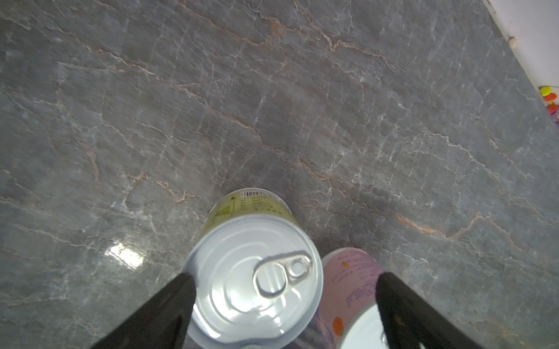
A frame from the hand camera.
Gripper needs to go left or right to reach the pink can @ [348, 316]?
right
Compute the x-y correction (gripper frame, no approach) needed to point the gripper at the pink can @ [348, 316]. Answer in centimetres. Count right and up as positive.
4.2, -4.4
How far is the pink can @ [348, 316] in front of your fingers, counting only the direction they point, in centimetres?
0.9
